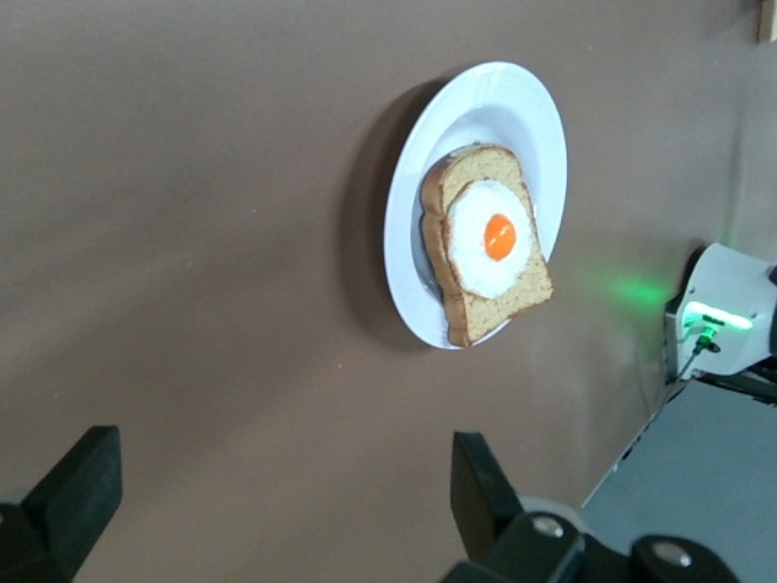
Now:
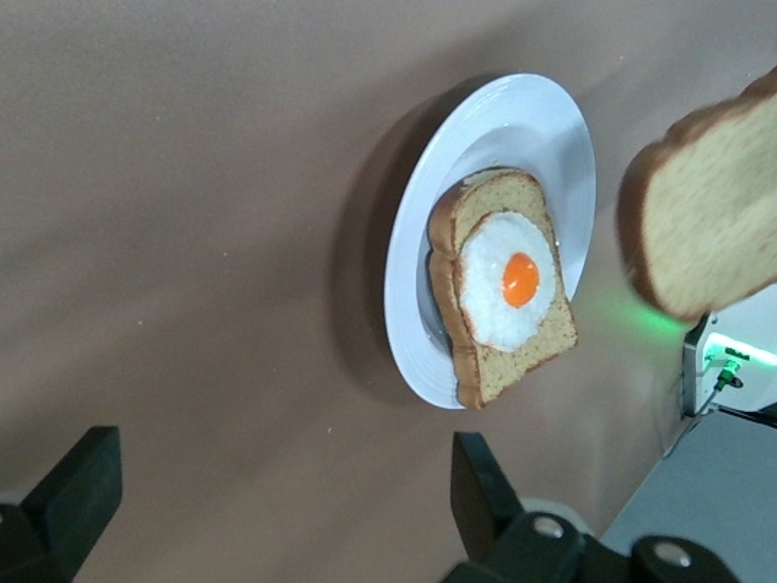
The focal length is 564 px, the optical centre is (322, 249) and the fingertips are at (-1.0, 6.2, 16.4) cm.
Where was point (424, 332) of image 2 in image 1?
[419, 283]
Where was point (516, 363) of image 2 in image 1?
[499, 309]
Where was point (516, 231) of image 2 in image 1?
[496, 196]
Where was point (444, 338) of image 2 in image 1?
[436, 288]
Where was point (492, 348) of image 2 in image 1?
[476, 295]
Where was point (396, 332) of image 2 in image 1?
[396, 282]
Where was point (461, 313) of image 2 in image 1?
[450, 265]
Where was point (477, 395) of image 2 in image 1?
[465, 334]
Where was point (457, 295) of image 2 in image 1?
[445, 249]
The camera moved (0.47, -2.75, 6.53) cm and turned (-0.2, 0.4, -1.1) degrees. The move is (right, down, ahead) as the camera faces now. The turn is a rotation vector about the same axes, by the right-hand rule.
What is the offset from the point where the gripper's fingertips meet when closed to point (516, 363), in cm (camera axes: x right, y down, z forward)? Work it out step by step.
Same point in image 1: (499, 309)
Lens distortion: small
Corrected for the turn = (499, 309) rotated by (0.2, -0.4, 1.1) degrees = (493, 310)
Parallax in y = 310 - 363 = -53 px
Pixels from centre = 310 - 249 = 61 px
Depth = (focal length * move down - pixels from centre * move ahead) / parallax = (564 * (-2.75) - 61 * 6.53) / (-53) = (-1551 - 398.33) / (-53) = -1949.33 / (-53) = 36.8 cm
Right of the camera = (x - centre x) * depth / focal length = (516 - 322) * 36.8 / 564 = 12.7 cm
Down from the camera = (y - centre y) * depth / focal length = (363 - 249) * 36.8 / 564 = 7.4 cm
Offset = (right, down, depth) - fingertips = (12.7, 7.4, 36.8) - (-1.0, 6.2, 16.4) = (13.7, 1.2, 20.4) cm
Between the fingers? no
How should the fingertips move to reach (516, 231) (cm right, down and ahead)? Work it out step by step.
Same point in image 1: (496, 196)
Lens distortion: small
Corrected for the turn = (496, 196) rotated by (0.2, -0.4, 1.1) degrees = (493, 197)
Parallax in y = 197 - 231 = -34 px
Pixels from centre = 197 - 249 = -52 px
Depth = (focal length * move down - pixels from centre * move ahead) / parallax = (564 * (-2.75) - (-52) * 6.53) / (-34) = (-1551 - (-339.56)) / (-34) = -1211.44 / (-34) = 35.6 cm
Right of the camera: about 12.4 cm
Down from the camera: about -1.2 cm
Offset = (right, down, depth) - fingertips = (12.4, -1.2, 35.6) - (-1.0, 6.2, 16.4) = (13.4, -7.4, 19.2) cm
Between the fingers? no
